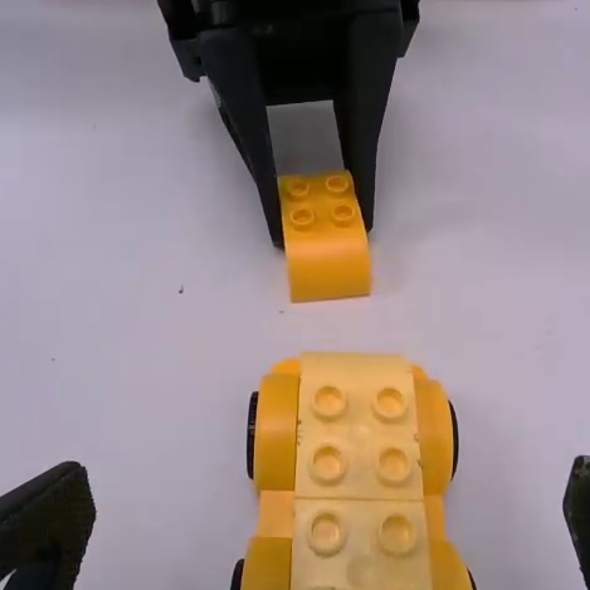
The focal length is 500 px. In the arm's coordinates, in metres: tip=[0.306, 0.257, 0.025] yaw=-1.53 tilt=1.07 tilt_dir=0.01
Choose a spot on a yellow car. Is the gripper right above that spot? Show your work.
Yellow car: pixel (354, 433)
Where the gripper would land: (321, 517)
Gap right in the image ≈ 0.009 m
Gap up in the image ≈ 0.021 m
Image right, in the arm's axes = (cos(yaw), sin(yaw)) = (cos(-1.53), sin(-1.53)) = (0.041, -0.999)
Image up, in the arm's axes = (-sin(yaw), cos(yaw)) = (0.999, 0.041)
Move = gap right · image right + gap up · image up = 0.009 · (0.041, -0.999) + 0.021 · (0.999, 0.041) = (0.021, -0.008) m
New position = tip + move = (0.306, 0.257) + (0.021, -0.008) = (0.327, 0.249) m
Length of the move = √(0.021² + (-0.008)²) = 0.022 m
Lined up (within 0.02 m)? 0.022 ≥ 0.02, so no
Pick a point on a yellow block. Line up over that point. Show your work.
Yellow block: pixel (323, 224)
Where the gripper would land: (321, 517)
Gap right in the image ≈ 0.002 m
Gap up in the image ≈ 0.111 m
Image right, in the arm's axes = (cos(yaw), sin(yaw)) = (cos(-1.53), sin(-1.53)) = (0.041, -0.999)
Image up, in the arm's axes = (-sin(yaw), cos(yaw)) = (0.999, 0.041)
Move = gap right · image right + gap up · image up = 0.002 · (0.041, -0.999) + 0.111 · (0.999, 0.041) = (0.111, 0.003) m
New position = tip + move = (0.306, 0.257) + (0.111, 0.003) = (0.417, 0.260) m
Length of the move = √(0.111² + 0.003²) = 0.111 m
Lined up already (within 0.02 m)? 0.111 ≥ 0.02, so no
